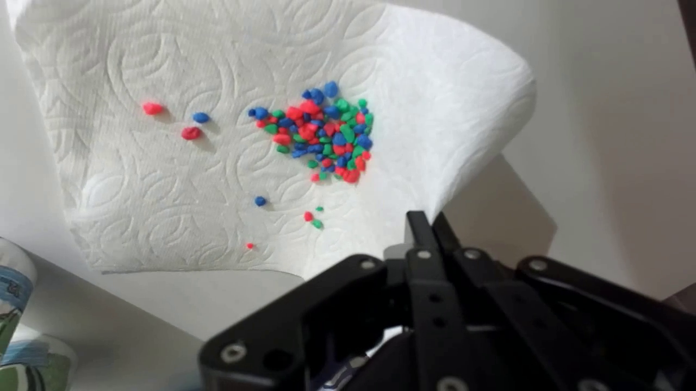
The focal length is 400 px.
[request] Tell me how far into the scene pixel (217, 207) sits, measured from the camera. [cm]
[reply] Close to 24.1 cm.
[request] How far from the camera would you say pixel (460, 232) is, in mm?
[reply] I'd say 293 mm.
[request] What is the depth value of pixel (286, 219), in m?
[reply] About 0.254 m.
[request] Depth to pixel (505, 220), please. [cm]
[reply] About 29.3 cm from the camera.
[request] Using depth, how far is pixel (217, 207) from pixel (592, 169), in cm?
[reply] Straight line: 25.3 cm.
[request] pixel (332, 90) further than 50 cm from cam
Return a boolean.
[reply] False
